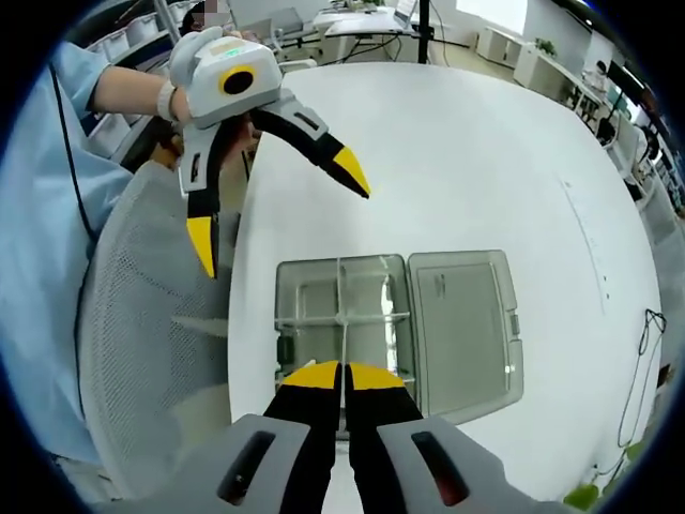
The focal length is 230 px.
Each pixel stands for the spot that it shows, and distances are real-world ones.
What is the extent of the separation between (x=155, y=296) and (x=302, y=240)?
0.20 m

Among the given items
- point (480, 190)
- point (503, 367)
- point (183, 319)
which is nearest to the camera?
point (503, 367)

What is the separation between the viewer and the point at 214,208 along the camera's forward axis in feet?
0.48

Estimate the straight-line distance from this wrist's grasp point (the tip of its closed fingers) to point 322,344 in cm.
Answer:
9.4

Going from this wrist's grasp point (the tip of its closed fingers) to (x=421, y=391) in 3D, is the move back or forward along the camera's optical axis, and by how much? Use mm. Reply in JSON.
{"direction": "forward", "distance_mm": 32}

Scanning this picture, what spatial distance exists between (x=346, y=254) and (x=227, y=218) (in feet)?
0.56

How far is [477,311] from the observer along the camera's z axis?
18.8cm

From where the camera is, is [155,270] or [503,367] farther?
[155,270]

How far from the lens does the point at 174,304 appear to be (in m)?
0.22

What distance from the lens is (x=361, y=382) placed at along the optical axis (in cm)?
8.7

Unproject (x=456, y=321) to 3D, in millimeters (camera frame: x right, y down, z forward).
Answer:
(104, 55, 186)

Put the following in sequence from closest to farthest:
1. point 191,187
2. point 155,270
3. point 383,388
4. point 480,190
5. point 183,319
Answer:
point 383,388 < point 191,187 < point 155,270 < point 183,319 < point 480,190

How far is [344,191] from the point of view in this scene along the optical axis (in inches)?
11.03

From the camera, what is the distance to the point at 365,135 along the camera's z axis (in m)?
0.32

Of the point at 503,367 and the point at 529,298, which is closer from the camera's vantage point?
the point at 503,367

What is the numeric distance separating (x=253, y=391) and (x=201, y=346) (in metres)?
0.10

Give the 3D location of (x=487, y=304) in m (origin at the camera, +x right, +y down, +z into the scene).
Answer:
(0.142, 0.041, 0.189)

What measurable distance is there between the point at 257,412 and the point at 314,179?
11.70 inches

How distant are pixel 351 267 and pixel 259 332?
122 mm

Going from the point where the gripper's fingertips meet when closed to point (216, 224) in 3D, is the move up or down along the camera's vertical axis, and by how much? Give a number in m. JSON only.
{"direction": "up", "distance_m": 0.091}

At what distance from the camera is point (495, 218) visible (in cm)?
24.6

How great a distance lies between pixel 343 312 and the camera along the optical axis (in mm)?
223

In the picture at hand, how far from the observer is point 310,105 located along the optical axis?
0.37 metres

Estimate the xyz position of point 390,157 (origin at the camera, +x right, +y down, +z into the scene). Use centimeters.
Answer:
(6.6, -15.0, 29.5)

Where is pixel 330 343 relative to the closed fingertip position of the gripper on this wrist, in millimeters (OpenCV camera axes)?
(-17, 18, 89)

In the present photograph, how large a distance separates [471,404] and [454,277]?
125 mm

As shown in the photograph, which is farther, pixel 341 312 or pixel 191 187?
pixel 341 312
